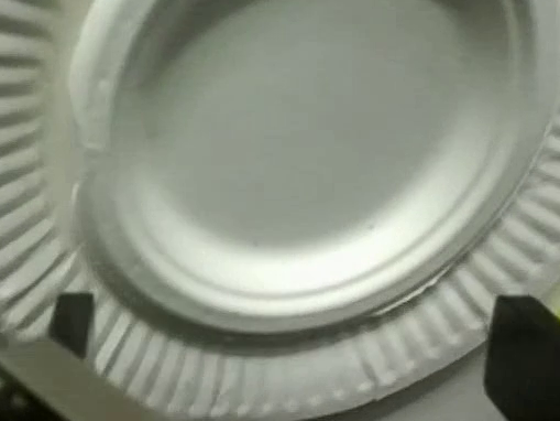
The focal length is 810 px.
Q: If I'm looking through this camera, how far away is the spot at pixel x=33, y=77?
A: 0.207 metres.
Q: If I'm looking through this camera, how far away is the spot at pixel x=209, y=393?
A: 0.289 metres.
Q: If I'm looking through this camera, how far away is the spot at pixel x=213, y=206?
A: 0.258 metres.
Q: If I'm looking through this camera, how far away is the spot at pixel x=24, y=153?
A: 0.216 metres.
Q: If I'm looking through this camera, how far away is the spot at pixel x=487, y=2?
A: 0.258 metres.
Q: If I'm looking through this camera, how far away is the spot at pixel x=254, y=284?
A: 0.277 metres.
